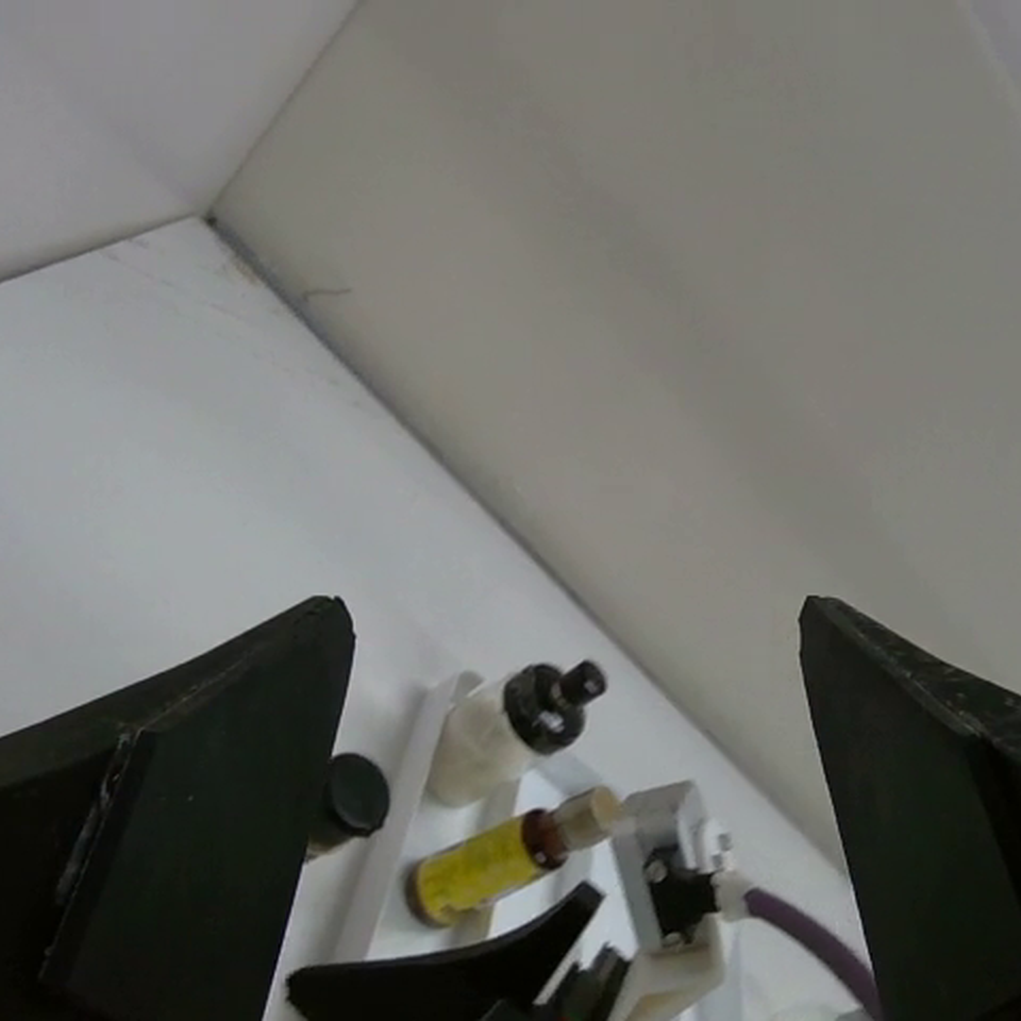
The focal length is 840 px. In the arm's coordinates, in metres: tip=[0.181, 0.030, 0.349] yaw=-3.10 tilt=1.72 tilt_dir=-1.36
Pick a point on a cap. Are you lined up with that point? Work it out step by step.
Cap: pixel (583, 817)
Spot straight below the gripper: left of the picture
Gap right in the picture ≈ 0.220 m
Gap up in the picture ≈ 0.146 m
Picture right, in the arm's axes = (cos(yaw), sin(yaw)) = (cos(-3.10), sin(-3.10)) = (-0.999, -0.042)
Picture up, in the arm's axes = (-sin(yaw), cos(yaw)) = (0.042, -0.999)
Move = gap right * picture right + gap up * picture up = 0.220 * (-0.999, -0.042) + 0.146 * (0.042, -0.999) = (-0.214, -0.155) m
Goal = tip + move = (0.181, 0.030) + (-0.214, -0.155) = (-0.033, -0.125) m
Distance to move = sqrt((-0.214)^2 + (-0.155)^2) = 0.264 m
Lined up (within 0.02 m)? 0.264 >= 0.02, so no
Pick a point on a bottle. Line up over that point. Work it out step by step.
Bottle: pixel (503, 860)
Spot straight below the gripper: left of the picture
Gap right in the picture ≈ 0.218 m
Gap up in the picture ≈ 0.142 m
Picture right, in the arm's axes = (cos(yaw), sin(yaw)) = (cos(-3.10), sin(-3.10)) = (-0.999, -0.042)
Picture up, in the arm's axes = (-sin(yaw), cos(yaw)) = (0.042, -0.999)
Move = gap right * picture right + gap up * picture up = 0.218 * (-0.999, -0.042) + 0.142 * (0.042, -0.999) = (-0.212, -0.151) m
Goal = tip + move = (0.181, 0.030) + (-0.212, -0.151) = (-0.031, -0.121) m
Distance to move = sqrt((-0.212)^2 + (-0.151)^2) = 0.260 m
Lined up before the move (within 0.02 m)? 0.260 >= 0.02, so no
